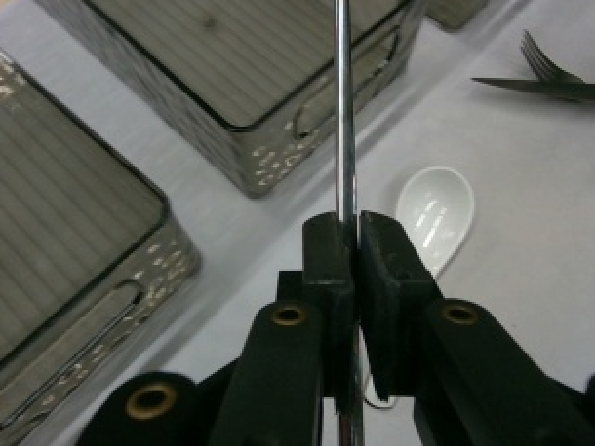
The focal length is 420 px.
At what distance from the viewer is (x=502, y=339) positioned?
2.48 inches

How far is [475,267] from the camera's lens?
0.794ft

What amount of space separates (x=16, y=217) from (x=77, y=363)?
0.109m

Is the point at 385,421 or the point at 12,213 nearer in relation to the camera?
the point at 385,421

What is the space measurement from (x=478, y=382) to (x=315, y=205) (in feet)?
0.677

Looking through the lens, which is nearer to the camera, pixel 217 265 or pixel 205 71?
pixel 217 265

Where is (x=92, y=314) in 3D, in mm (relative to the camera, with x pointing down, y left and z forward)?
(38, 85, 180)

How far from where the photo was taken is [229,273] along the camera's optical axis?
0.800 feet

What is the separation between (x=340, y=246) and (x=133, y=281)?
131 mm

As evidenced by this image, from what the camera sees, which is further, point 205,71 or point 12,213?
point 205,71

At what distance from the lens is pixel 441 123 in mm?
278

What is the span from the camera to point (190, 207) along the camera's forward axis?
259mm

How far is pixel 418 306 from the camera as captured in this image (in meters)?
0.074

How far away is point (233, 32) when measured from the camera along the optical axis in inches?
12.05

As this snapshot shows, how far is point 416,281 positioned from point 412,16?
0.208m

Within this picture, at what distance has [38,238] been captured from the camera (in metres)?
0.250

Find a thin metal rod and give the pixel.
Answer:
[344, 92]

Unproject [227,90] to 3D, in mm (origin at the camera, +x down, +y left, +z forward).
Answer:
(-90, 47, 287)
